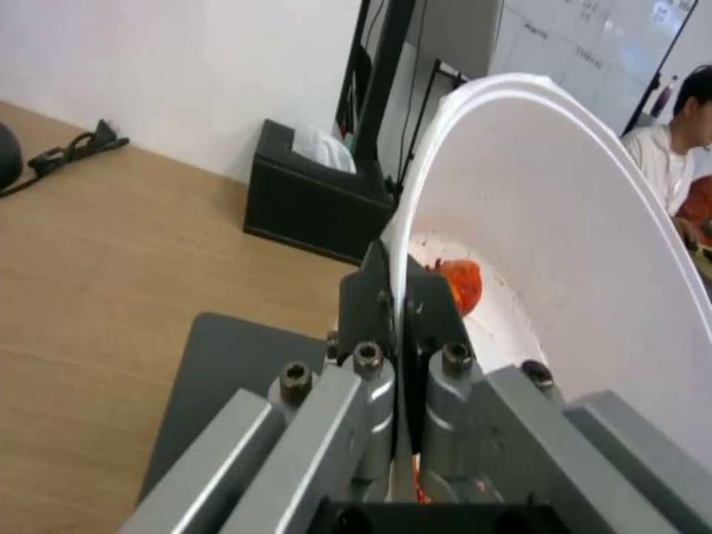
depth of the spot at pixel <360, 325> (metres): 0.105
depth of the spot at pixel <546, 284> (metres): 0.231
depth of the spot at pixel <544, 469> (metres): 0.067
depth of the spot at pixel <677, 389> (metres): 0.199
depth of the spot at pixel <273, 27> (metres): 0.528
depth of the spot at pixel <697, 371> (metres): 0.195
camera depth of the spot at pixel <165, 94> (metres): 0.548
